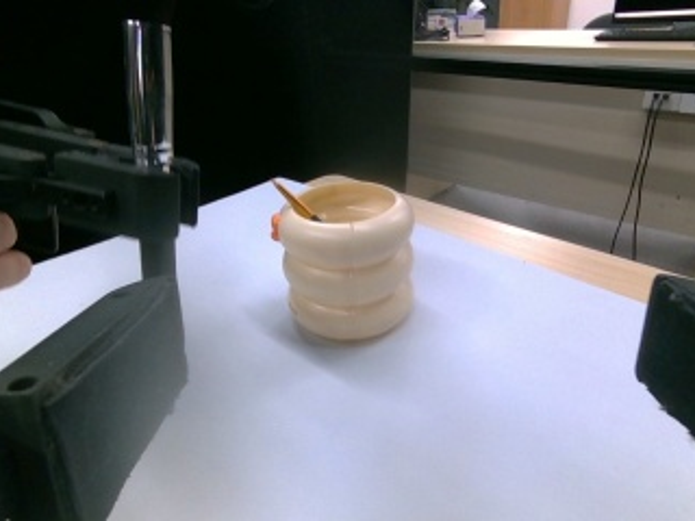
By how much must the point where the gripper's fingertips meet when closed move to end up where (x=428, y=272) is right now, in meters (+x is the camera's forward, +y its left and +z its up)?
(0.331, -0.063, -0.005)

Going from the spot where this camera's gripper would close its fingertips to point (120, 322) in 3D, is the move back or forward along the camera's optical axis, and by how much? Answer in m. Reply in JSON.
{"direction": "back", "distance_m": 0.038}

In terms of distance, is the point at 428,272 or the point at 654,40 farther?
the point at 654,40

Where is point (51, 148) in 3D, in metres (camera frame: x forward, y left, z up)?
(0.185, 0.113, 0.043)

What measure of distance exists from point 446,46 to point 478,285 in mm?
1267

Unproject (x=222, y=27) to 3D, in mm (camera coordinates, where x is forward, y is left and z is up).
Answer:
(1071, 280, 526)

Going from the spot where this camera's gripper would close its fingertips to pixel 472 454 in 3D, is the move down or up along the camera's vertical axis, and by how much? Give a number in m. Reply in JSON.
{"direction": "down", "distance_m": 0.106}

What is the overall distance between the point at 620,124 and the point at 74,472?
59.62 inches

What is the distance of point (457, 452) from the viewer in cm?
27.0

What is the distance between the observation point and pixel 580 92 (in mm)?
1318

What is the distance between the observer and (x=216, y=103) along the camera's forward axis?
3.513 feet

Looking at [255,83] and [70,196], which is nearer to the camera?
[70,196]

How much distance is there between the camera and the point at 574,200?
57.40 inches

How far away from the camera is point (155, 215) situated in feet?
0.502

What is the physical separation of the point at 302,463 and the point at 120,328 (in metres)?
0.229

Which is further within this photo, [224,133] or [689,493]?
[224,133]

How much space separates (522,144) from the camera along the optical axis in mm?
1496

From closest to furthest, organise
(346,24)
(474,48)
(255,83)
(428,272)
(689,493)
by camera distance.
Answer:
(689,493) < (428,272) < (255,83) < (346,24) < (474,48)

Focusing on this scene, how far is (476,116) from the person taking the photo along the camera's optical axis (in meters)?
1.561

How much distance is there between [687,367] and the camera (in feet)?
0.237

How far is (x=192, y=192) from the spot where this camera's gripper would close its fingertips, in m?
0.097

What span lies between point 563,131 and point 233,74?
96.3 centimetres

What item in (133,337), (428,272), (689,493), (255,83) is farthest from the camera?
(255,83)

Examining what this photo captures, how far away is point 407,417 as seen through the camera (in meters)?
0.295

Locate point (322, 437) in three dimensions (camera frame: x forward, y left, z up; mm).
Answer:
(289, 15, -108)

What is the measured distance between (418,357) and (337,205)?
0.459 ft

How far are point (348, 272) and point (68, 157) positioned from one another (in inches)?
7.99
